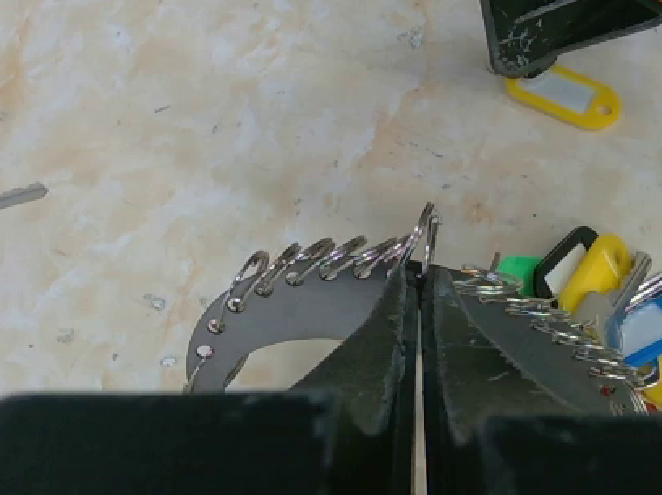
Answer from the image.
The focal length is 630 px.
how long is the yellow tag at column 578, row 99 actually, not in the image

around 4 centimetres

Which is further into the scene, the yellow-tagged key at column 602, row 267 or the yellow tag at column 578, row 99?

Probably the yellow tag.

What's the as-the-crow-flies distance from the yellow-tagged key at column 602, row 267 to the yellow tag at column 578, row 99?

Straight line: 8 centimetres.

